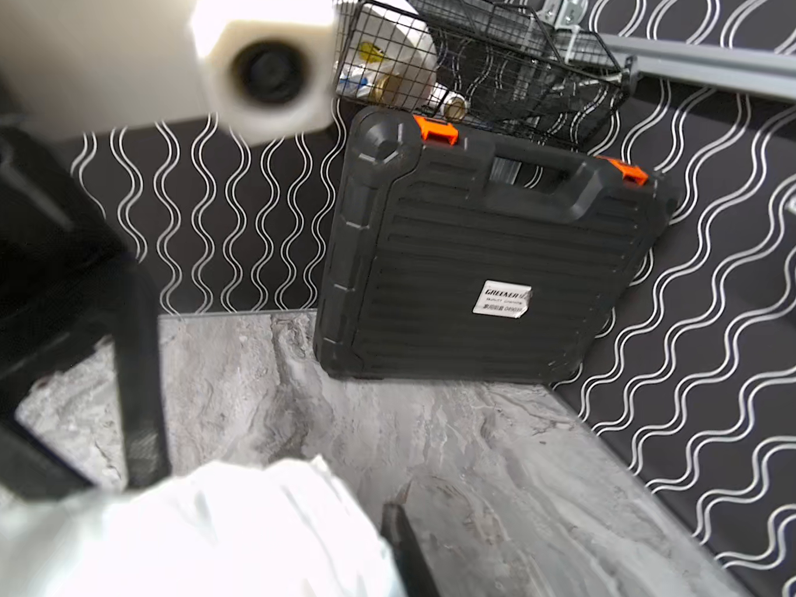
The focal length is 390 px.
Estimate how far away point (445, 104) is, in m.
0.422
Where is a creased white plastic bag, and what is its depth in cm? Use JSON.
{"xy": [298, 571], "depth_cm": 7.1}
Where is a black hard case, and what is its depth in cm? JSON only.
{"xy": [434, 231], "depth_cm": 38.4}
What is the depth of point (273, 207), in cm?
53.9
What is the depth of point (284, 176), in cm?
52.2
